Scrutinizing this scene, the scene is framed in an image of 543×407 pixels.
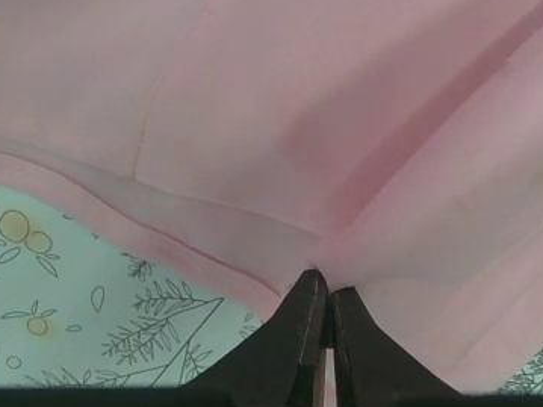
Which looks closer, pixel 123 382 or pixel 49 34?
pixel 49 34

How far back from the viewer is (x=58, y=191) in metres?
0.212

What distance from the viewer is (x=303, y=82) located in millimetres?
184

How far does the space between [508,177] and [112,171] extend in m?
0.129

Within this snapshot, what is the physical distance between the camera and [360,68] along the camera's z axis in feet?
0.591

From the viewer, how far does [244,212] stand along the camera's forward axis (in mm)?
205

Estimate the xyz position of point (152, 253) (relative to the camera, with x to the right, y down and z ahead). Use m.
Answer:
(-0.042, 0.018, 0.216)

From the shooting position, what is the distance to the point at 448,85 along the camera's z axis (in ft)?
0.585

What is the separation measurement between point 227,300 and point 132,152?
0.063 metres

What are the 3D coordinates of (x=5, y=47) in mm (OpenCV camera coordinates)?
(-82, -48, 193)

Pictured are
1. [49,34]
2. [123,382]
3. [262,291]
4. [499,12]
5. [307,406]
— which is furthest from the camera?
[123,382]

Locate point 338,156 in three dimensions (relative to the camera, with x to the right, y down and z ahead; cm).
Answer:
(2.2, -1.5, 19.2)

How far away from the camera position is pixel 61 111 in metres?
0.200

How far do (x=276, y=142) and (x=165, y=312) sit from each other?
0.262ft

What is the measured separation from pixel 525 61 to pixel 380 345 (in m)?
0.086

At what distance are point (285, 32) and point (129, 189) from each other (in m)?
0.075

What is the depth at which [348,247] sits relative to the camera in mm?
143

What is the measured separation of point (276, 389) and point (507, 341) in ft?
0.491

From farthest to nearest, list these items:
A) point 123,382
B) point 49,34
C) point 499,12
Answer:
point 123,382, point 49,34, point 499,12

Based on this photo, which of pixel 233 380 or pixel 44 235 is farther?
pixel 44 235

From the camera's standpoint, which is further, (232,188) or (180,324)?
(180,324)

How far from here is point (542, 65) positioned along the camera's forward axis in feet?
0.448

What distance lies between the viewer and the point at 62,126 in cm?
20.2
